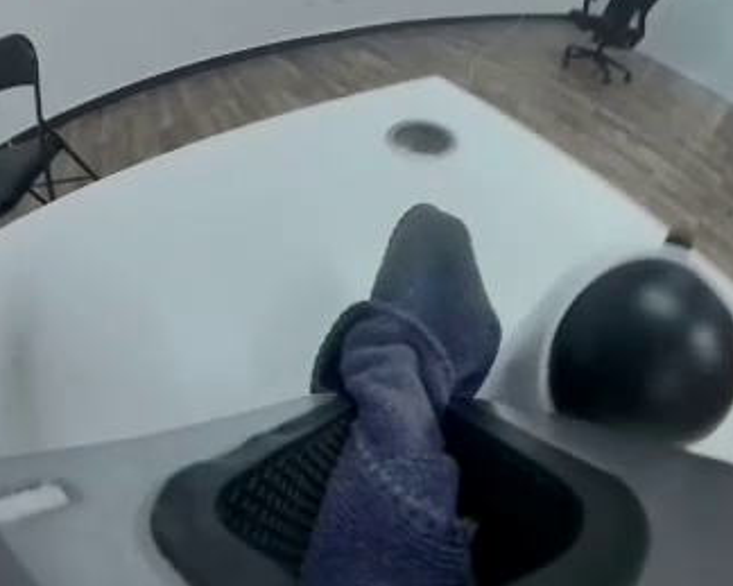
Which object has the greater depth, point 313,157 or point 598,166?
[A] point 313,157
[B] point 598,166
[B]
What is the depth value of point 530,118?
[A] 9.0 ft
[B] 5.3 ft
[B]
What's the straight distance from point 313,157 over to point 397,57?
[A] 13.0 ft
[B] 4.7 ft
[C] 21.7 ft
[D] 7.8 ft
[D]
